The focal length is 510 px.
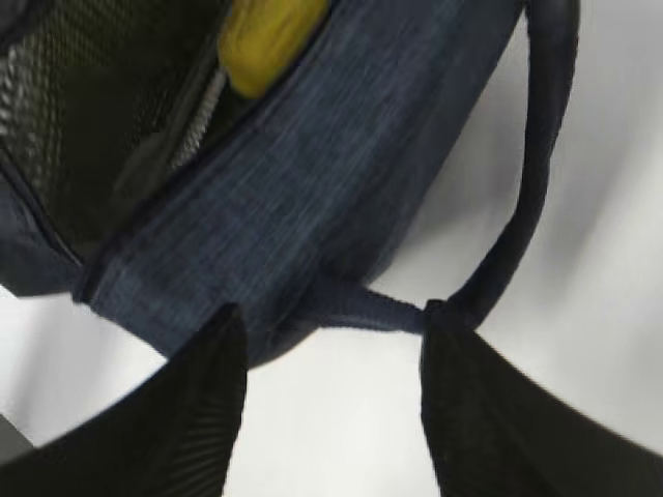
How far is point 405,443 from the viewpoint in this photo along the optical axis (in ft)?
0.907

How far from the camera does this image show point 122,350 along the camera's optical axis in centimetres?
42.1

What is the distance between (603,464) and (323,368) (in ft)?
0.858

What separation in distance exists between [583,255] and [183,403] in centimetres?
21.8

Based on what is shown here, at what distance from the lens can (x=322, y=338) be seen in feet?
1.040

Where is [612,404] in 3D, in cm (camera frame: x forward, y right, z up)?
(22.7, 12.4, -7.7)

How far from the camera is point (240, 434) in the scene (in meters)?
0.341

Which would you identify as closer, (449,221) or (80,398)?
(449,221)

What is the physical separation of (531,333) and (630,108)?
117mm

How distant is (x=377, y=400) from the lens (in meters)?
0.289

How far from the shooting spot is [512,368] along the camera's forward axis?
86 millimetres

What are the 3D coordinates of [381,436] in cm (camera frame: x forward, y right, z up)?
(28.5, 2.7, -11.5)

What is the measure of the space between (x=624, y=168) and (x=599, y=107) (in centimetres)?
3.3

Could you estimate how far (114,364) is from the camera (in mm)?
425

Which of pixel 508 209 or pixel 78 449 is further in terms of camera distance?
pixel 508 209

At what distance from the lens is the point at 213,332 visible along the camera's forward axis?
10.1 centimetres

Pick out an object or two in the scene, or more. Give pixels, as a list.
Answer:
- lemon (263, 41)

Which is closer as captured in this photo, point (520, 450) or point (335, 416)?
point (520, 450)
